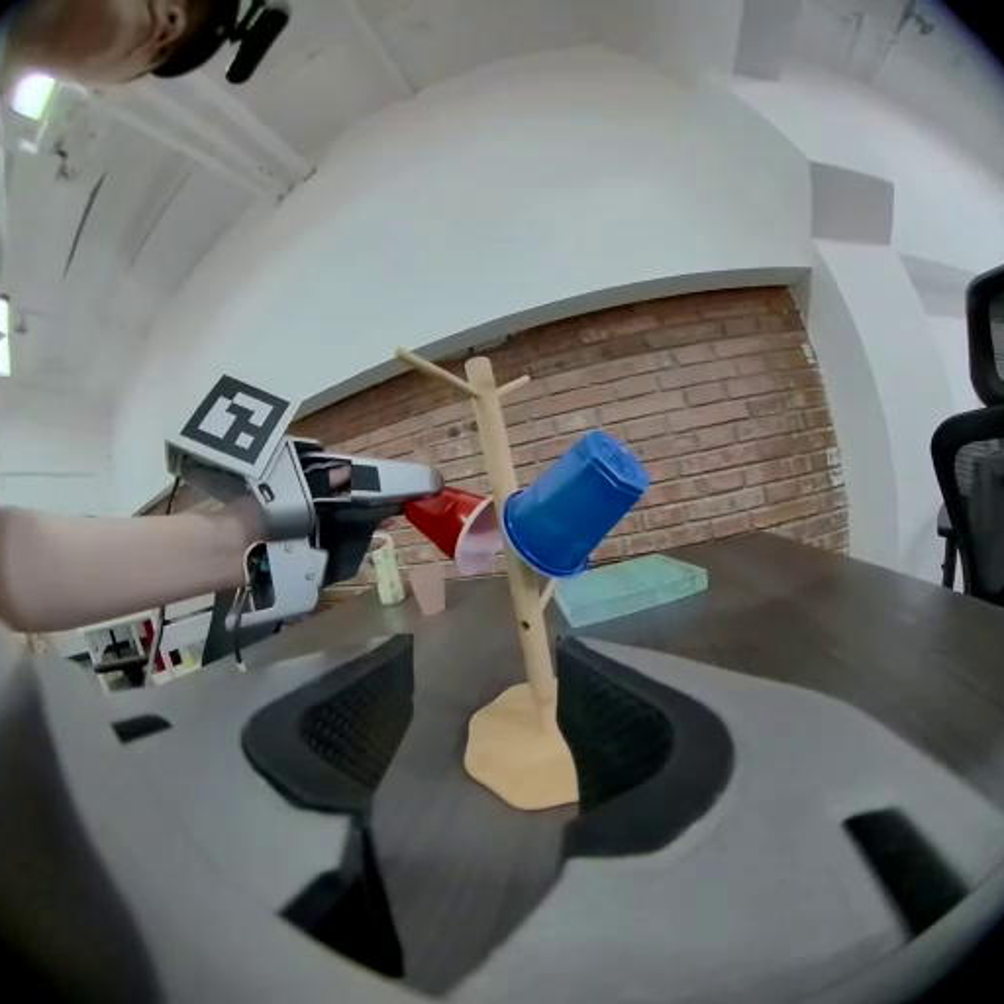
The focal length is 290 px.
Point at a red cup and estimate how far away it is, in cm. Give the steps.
Location: (461, 520)
Edge pixels: (438, 547), (488, 497)
Apparent size = √((488 - 438)² + (547 - 497)²) = 71 px
True size ≈ 5.6 cm
Depth = focal length · true size / apparent size = 290 · 5.6 / 71 = 22.9 cm
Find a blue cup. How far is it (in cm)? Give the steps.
Location: (561, 518)
Edge pixels: (545, 473), (606, 534)
Apparent size = √((606 - 545)² + (534 - 473)²) = 86 px
True size ≈ 5.2 cm
Depth = focal length · true size / apparent size = 290 · 5.2 / 86 = 17.5 cm
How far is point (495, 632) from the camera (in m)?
0.476
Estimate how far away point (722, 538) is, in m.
0.645
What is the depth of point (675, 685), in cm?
6.1
